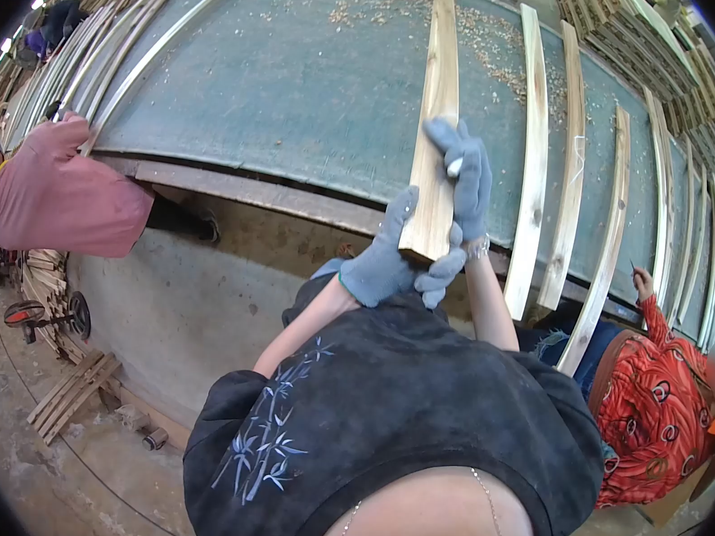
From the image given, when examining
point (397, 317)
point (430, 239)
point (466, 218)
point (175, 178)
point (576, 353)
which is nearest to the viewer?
point (430, 239)

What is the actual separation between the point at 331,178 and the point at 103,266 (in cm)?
197.4

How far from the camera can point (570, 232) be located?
486mm

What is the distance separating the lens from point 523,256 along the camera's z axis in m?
0.494

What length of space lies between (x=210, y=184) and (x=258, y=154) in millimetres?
139

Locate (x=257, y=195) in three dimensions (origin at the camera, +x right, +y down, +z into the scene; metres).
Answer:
(-0.213, -0.155, 0.548)

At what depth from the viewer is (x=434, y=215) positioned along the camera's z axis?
25.3 centimetres

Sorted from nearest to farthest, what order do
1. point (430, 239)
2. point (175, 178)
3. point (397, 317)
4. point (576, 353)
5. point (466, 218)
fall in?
point (430, 239)
point (466, 218)
point (397, 317)
point (576, 353)
point (175, 178)

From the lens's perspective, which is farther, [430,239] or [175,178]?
[175,178]

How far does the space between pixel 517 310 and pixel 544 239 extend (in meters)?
0.187

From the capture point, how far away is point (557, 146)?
0.516 m

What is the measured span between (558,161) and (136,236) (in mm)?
1226

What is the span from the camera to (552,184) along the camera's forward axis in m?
0.524

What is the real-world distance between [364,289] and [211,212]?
1.290 meters

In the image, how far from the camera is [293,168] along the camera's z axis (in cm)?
52.9

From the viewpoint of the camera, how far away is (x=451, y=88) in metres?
0.301

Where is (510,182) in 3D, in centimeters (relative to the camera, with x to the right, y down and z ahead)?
(34.2, -19.2, 52.9)

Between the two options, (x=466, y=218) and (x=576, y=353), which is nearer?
(x=466, y=218)

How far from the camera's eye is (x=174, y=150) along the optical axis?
1.759 ft

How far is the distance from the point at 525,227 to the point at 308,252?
1008 mm

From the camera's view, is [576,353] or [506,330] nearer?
[506,330]

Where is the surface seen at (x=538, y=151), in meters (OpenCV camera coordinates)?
(0.403, -0.262, 0.482)

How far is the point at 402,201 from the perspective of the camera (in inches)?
9.16
